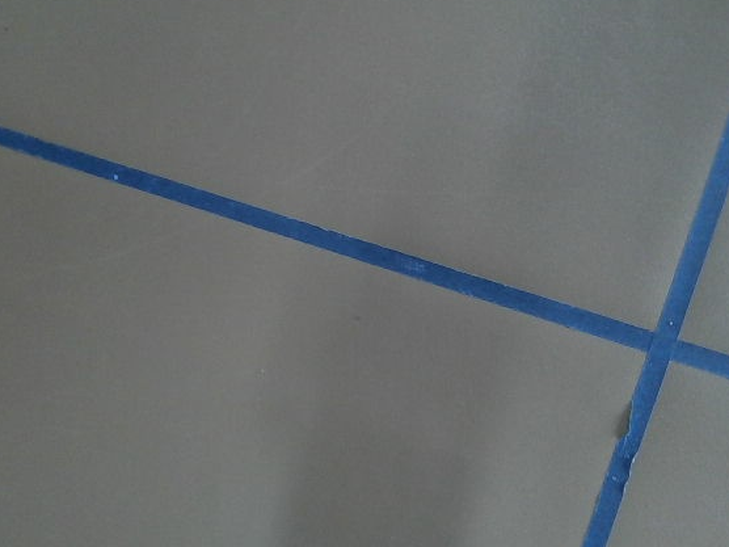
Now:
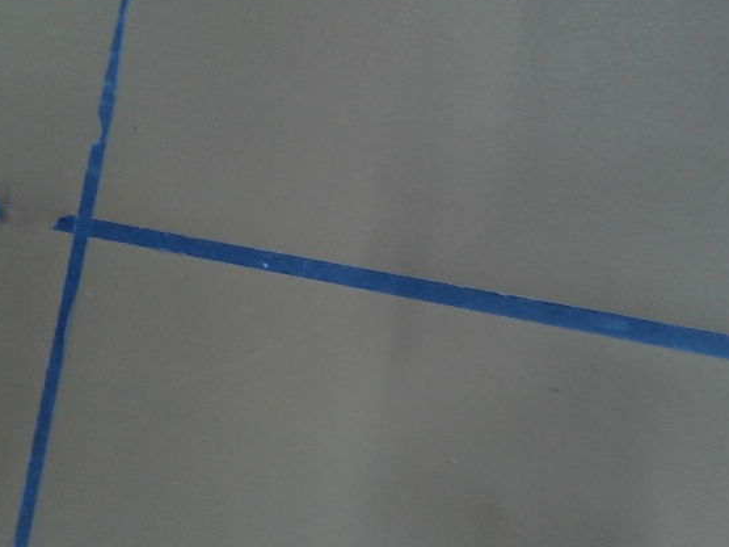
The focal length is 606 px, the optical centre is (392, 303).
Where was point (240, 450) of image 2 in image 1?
[73, 346]
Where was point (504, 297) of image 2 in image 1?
[325, 231]
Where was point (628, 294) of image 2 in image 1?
[429, 241]
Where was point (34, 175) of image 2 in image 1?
out of view
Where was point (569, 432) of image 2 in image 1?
[365, 355]
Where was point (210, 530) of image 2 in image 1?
[37, 417]
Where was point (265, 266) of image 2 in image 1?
[115, 178]
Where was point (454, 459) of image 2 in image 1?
[264, 371]
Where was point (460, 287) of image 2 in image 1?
[289, 219]
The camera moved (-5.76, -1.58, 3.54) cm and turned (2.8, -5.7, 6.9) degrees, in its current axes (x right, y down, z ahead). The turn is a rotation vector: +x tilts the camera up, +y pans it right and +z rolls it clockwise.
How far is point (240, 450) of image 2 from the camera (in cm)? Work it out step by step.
In image 1: (73, 346)
Lens distortion: small
Without the rotation = (73, 346) rotated by (-2.8, 5.7, -6.9) degrees = (153, 406)
Shift in x = 153 − 240 = -87 px
Pixels from centre = 153 − 392 = -239 px
Depth = (focal length × move right − pixels from centre × move ahead) ÷ shift = (606 × (-5.76) − (-239) × 3.54) ÷ (-87) = (-3490.56 − (-846.06)) ÷ (-87) = -2644.5 ÷ (-87) = 30.4 cm
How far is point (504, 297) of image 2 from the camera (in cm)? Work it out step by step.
In image 1: (325, 231)
Lens distortion: small
Without the rotation = (325, 231) rotated by (-2.8, 5.7, -6.9) degrees = (379, 266)
Shift in x = 379 − 504 = -125 px
Pixels from centre = 379 − 392 = -13 px
Depth = (focal length × move right − pixels from centre × move ahead) ÷ shift = (606 × (-5.76) − (-13) × 3.54) ÷ (-125) = (-3490.56 − (-46.02)) ÷ (-125) = -3444.54 ÷ (-125) = 27.6 cm
